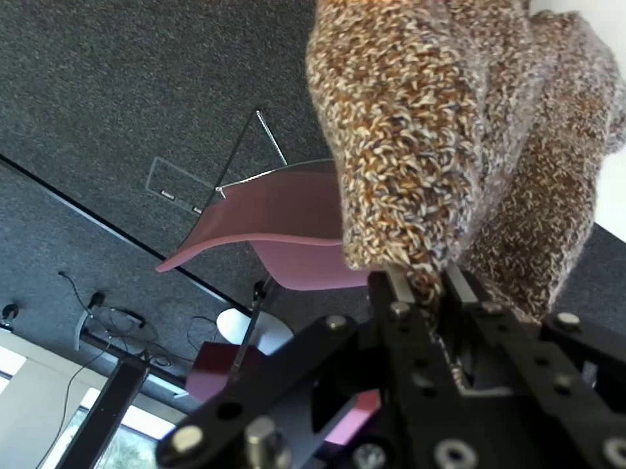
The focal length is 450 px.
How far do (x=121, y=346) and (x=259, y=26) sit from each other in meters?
2.374

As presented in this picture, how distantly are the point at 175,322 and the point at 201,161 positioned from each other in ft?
4.131

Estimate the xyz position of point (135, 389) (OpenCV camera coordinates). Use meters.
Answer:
(-1.110, 0.975, 2.863)

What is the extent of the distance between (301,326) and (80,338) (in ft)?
4.757

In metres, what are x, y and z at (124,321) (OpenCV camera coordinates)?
(-1.138, 0.527, 2.755)

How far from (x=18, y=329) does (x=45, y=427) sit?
701mm

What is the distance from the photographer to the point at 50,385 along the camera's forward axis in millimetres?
3262

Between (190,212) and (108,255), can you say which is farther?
(108,255)

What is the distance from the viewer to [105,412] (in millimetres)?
2708

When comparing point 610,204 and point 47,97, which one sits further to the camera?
point 47,97

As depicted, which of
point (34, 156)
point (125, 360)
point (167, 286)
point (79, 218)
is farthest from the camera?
point (125, 360)

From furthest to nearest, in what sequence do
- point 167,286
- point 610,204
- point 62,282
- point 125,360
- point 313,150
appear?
1. point 125,360
2. point 62,282
3. point 167,286
4. point 313,150
5. point 610,204

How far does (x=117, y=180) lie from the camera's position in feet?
6.297

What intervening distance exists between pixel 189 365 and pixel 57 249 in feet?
3.666

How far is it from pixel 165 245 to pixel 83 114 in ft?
2.268

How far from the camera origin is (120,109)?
1.655 meters

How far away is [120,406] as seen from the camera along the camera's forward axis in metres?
2.760

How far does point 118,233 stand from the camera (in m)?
1.926

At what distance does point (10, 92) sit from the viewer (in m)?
1.718

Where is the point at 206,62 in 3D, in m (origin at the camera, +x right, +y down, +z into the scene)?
(-0.340, -0.554, 1.447)

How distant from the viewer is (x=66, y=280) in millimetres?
2576

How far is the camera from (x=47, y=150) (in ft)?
6.189
